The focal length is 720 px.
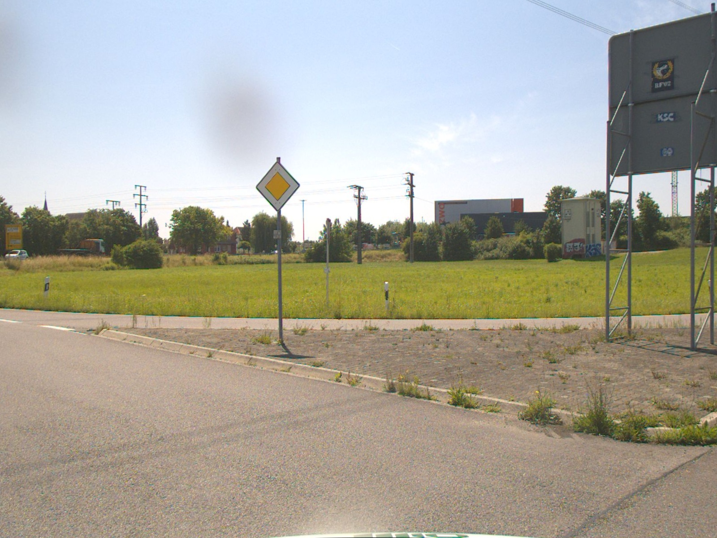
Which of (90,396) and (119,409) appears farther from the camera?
(90,396)

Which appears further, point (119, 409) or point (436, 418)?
point (119, 409)

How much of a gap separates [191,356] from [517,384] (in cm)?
555

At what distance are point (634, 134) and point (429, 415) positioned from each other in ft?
27.1

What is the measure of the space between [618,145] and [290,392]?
835cm

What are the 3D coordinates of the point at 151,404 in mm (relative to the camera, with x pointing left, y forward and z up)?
(2236, 7854, -1394)

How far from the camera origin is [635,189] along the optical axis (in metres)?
13.2

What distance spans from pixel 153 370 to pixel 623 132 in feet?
30.5

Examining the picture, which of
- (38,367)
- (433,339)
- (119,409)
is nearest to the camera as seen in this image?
(119,409)

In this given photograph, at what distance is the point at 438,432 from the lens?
6.65m

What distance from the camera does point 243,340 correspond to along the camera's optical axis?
1271 centimetres

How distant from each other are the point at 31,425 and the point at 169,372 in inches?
122

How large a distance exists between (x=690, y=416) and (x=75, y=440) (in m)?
5.56

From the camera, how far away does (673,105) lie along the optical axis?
1279 cm

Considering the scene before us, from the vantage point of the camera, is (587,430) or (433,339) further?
(433,339)

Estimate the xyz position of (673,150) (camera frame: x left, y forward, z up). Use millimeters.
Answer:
(-5640, 12828, 2018)

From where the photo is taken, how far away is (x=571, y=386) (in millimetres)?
8294

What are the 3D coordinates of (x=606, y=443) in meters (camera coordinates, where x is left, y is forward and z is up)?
(-2.16, 6.28, -1.45)

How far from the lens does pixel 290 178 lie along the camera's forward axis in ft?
39.9

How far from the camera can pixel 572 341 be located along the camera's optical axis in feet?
40.4

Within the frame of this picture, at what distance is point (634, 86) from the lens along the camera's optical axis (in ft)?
43.5

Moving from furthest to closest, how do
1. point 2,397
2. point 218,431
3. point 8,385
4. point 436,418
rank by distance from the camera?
1. point 8,385
2. point 2,397
3. point 436,418
4. point 218,431

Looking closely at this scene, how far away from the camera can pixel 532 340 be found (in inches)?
484
